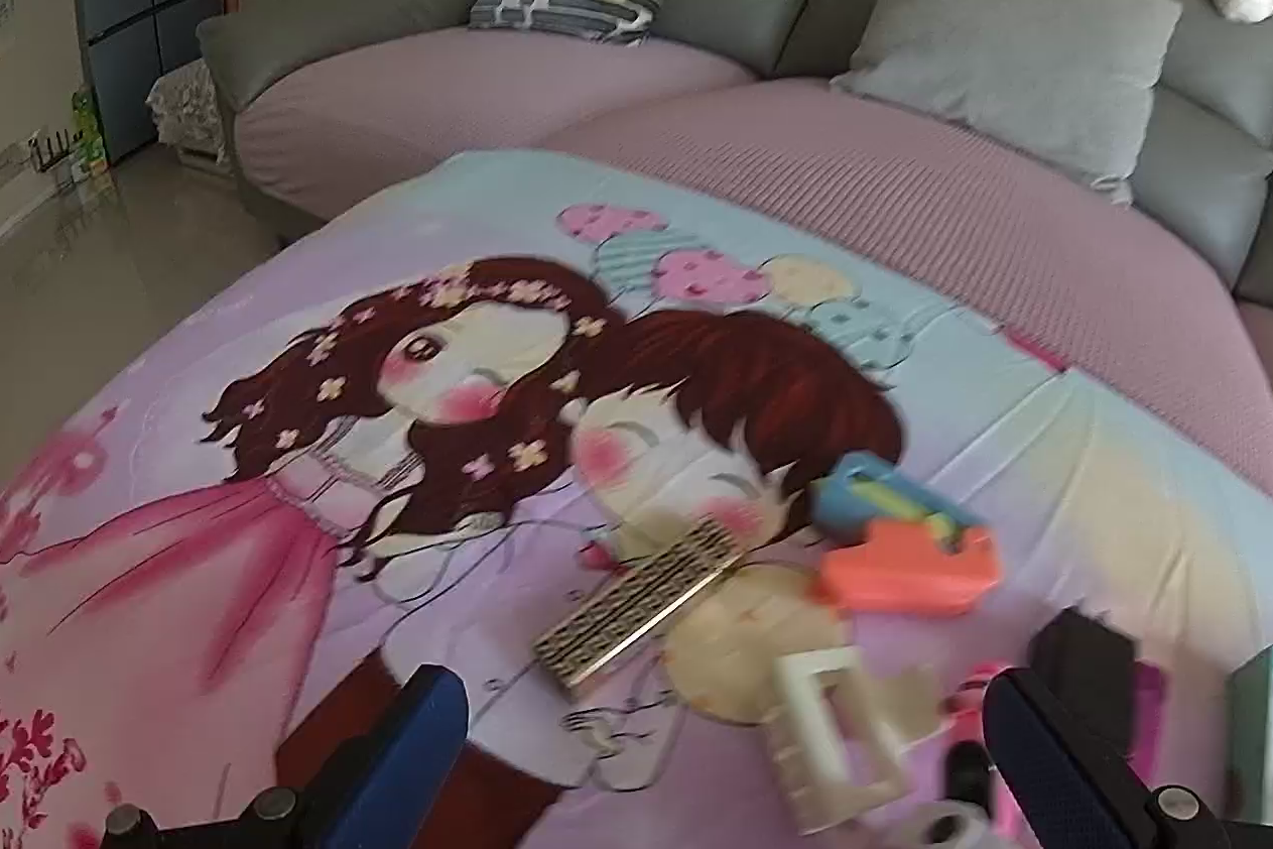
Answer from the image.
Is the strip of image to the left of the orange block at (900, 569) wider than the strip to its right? yes
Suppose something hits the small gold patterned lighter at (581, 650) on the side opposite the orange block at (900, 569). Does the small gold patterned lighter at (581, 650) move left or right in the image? right
